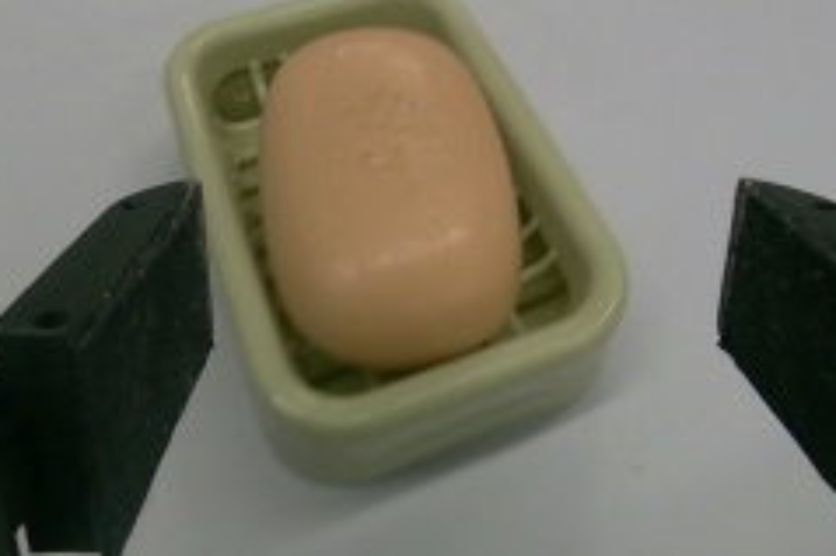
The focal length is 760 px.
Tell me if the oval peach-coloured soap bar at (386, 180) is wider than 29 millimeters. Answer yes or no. yes
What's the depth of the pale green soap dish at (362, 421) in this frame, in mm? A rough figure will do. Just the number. 146
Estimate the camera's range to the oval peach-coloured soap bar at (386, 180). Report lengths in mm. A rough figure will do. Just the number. 162
